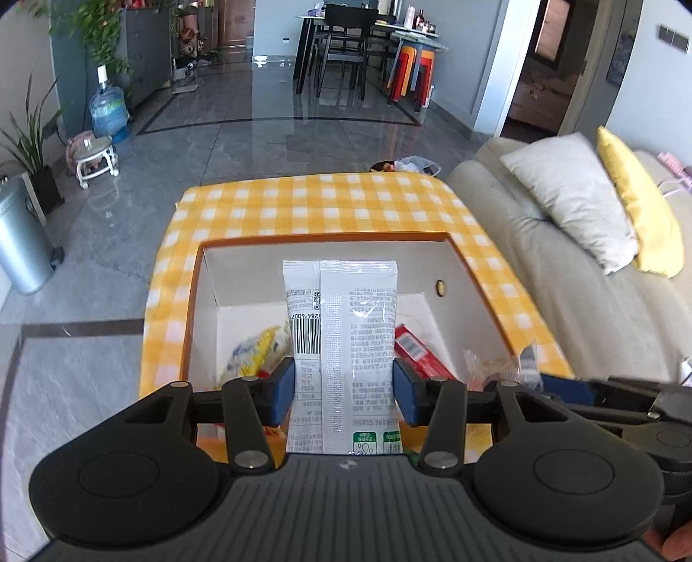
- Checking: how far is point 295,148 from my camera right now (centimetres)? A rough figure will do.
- 164 cm
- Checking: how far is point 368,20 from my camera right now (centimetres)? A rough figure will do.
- 192 cm
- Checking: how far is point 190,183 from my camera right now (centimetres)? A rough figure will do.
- 129 cm
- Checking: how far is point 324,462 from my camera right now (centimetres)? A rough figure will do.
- 6 cm
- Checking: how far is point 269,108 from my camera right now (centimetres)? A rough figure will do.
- 209 cm
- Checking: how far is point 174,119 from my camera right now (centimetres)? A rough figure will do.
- 186 cm
